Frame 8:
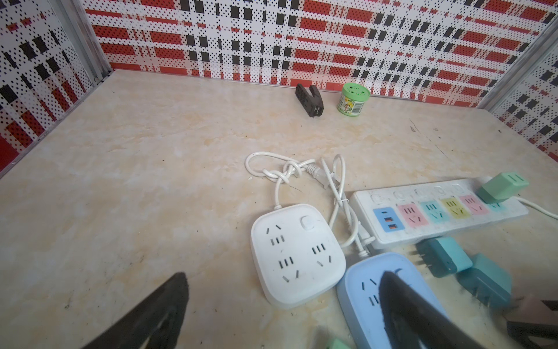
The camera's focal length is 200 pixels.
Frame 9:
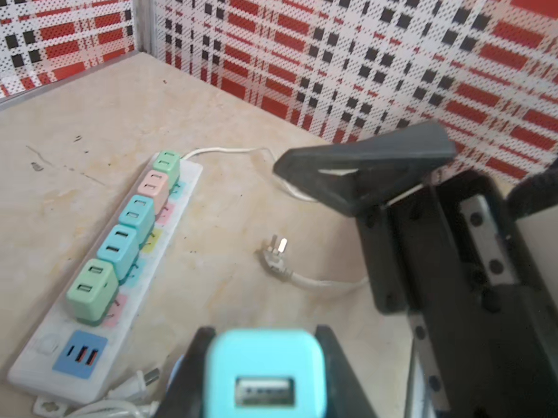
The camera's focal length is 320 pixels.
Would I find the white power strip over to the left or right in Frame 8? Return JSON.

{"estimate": "right"}

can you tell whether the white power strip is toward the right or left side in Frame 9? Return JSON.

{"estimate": "left"}

